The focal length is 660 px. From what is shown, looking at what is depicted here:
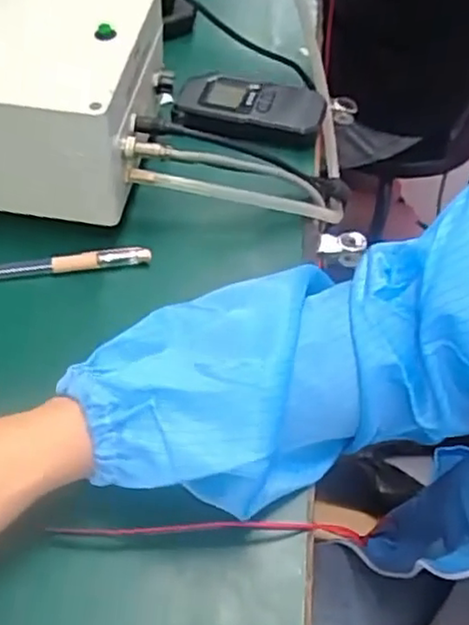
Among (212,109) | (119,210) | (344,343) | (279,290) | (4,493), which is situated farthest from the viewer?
(212,109)

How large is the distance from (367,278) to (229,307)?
0.08 metres

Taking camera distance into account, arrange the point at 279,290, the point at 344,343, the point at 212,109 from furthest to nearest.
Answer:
the point at 212,109, the point at 279,290, the point at 344,343

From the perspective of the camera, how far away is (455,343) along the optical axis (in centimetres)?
33.2

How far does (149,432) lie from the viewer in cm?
30.2

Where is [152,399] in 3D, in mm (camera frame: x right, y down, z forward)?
(-38, 40, 302)

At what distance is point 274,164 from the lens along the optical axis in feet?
1.55

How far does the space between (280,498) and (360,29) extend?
77.2cm

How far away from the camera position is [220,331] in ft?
1.18

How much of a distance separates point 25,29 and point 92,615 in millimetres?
348

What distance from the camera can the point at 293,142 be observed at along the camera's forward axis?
533mm

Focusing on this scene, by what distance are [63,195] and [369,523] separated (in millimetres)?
535

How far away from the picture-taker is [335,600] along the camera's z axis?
0.50 m

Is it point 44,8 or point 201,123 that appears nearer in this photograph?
point 44,8

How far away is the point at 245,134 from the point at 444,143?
567 mm

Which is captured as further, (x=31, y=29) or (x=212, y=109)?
(x=212, y=109)

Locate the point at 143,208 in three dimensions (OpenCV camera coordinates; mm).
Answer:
(-65, -74, 474)

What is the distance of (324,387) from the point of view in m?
0.35

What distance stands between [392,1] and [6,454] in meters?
0.82

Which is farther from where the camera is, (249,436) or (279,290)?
(279,290)

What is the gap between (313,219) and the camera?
48.4 centimetres

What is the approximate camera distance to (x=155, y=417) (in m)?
0.30

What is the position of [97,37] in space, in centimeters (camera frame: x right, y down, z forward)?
(-8.7, -17.5, 42.5)
